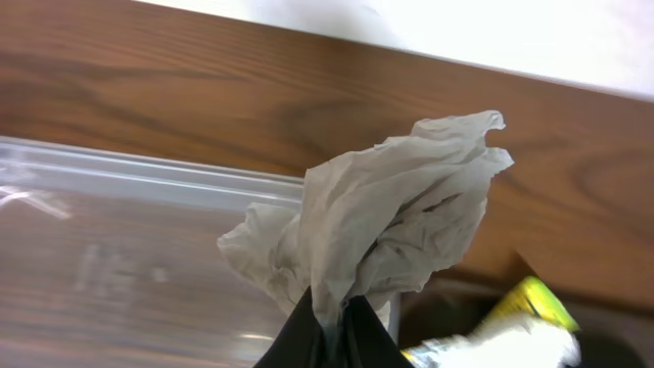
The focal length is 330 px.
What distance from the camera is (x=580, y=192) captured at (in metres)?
0.312

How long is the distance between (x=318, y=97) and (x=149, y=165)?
0.160 metres

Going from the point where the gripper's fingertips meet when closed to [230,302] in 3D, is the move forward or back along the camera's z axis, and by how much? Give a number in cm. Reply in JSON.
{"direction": "forward", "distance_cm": 16.5}

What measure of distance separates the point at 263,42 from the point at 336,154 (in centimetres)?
13.5

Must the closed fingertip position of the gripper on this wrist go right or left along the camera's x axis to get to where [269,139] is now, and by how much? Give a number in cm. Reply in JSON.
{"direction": "left", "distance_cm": 5.3}

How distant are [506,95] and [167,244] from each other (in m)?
0.344

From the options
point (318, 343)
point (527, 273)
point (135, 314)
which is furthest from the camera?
point (527, 273)

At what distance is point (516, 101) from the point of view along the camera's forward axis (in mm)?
330

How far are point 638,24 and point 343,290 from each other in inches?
16.04

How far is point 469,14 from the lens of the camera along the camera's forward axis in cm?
30.7

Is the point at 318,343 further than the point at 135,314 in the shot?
No

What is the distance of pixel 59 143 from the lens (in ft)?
0.918

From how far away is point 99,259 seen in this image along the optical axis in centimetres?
25.9

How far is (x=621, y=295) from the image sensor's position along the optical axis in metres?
0.290

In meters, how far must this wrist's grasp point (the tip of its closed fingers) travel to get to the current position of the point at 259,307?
0.186

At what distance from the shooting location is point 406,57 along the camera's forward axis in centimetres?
33.3

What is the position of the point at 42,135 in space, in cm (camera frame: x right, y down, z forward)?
(-24.5, -4.2, 28.1)

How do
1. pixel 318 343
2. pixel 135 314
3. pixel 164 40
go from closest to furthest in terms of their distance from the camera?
pixel 318 343 < pixel 135 314 < pixel 164 40

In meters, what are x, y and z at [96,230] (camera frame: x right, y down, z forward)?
(-0.187, 0.037, 0.264)

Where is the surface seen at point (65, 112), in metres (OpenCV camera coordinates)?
(-0.231, -0.063, 0.288)

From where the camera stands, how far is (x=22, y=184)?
0.269 meters

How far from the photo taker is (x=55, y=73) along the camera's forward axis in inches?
11.67

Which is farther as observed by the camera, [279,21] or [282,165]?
[279,21]

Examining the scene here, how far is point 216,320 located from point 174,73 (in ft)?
0.729

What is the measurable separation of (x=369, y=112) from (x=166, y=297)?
0.765 feet

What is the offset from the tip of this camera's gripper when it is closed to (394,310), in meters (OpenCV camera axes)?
(0.054, 0.068, 0.173)

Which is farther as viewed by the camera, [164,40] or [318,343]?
[164,40]
